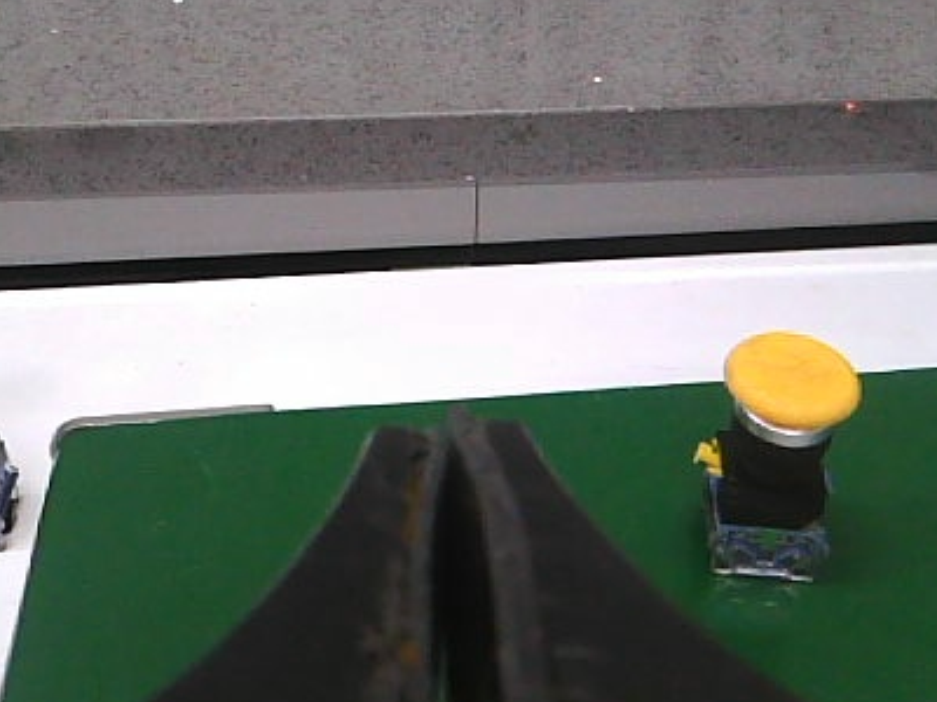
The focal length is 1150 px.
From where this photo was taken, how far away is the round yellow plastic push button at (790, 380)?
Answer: 346 mm
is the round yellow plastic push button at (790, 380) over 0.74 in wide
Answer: Yes
